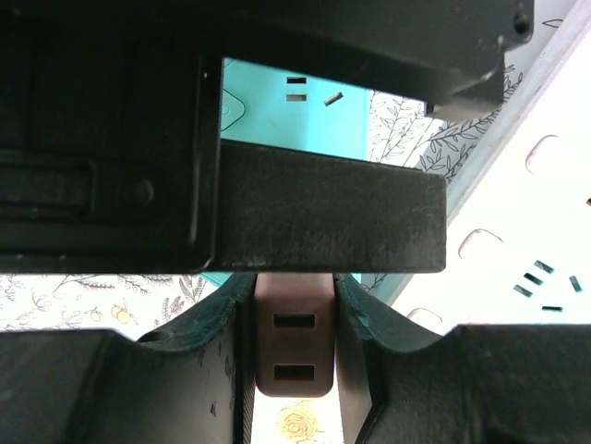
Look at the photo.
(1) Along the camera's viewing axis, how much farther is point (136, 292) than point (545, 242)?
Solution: roughly 0.078 m
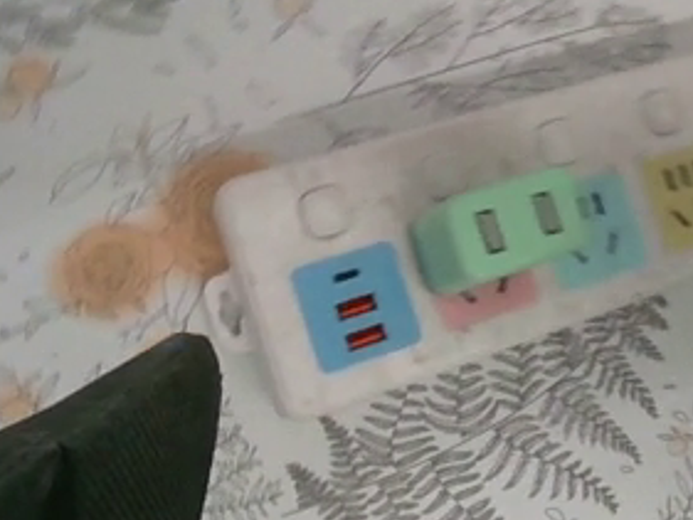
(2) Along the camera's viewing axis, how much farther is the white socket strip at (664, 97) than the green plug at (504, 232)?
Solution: roughly 0.063 m
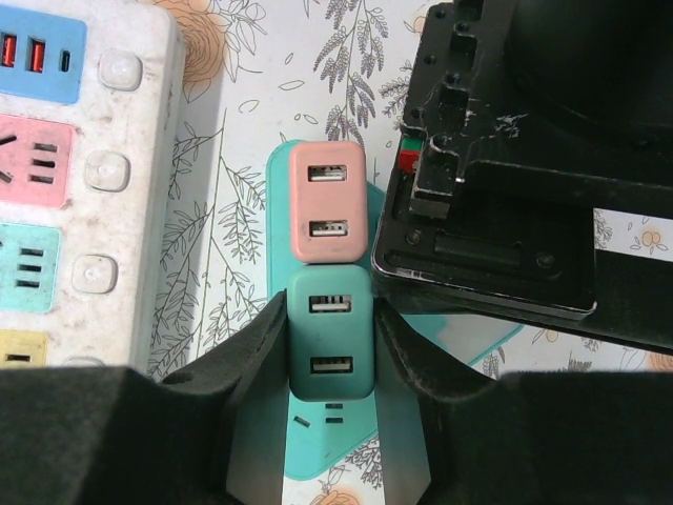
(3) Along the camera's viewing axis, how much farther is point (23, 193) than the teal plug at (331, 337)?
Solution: roughly 0.039 m
